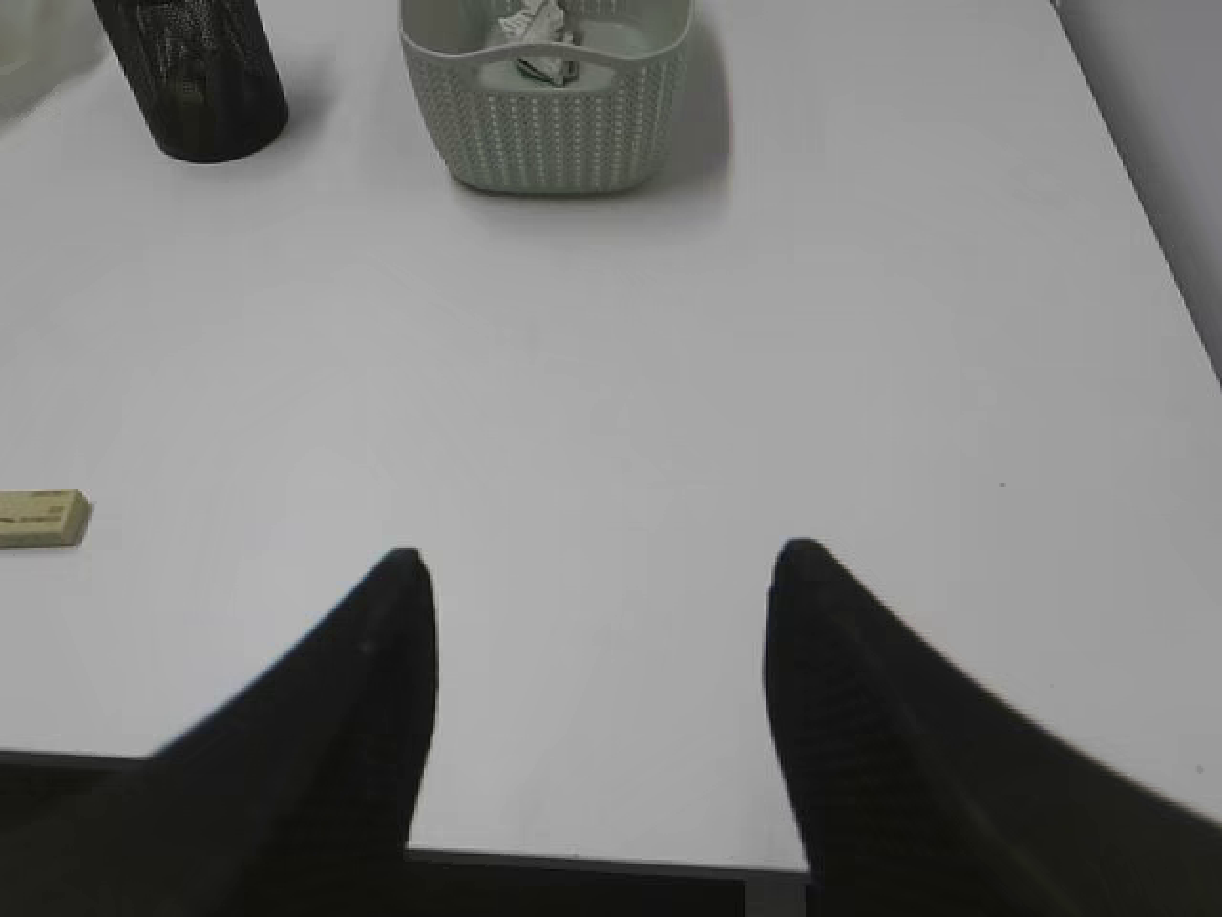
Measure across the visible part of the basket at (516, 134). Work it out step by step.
True size: about 13.0 cm
Opposite edges: (417, 97), (678, 97)
Size in the image = 678 - 417 = 261 px
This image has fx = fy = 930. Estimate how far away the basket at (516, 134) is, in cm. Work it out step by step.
Distance from the camera = focal length * true size / size in the image = 930 * 13.0 / 261 = 46.3 cm
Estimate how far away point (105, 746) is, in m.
0.34
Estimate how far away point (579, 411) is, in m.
0.42
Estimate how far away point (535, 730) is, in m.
0.34
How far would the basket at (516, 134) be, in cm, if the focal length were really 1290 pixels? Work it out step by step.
Distance from the camera = focal length * true size / size in the image = 1290 * 13.0 / 261 = 64.3 cm
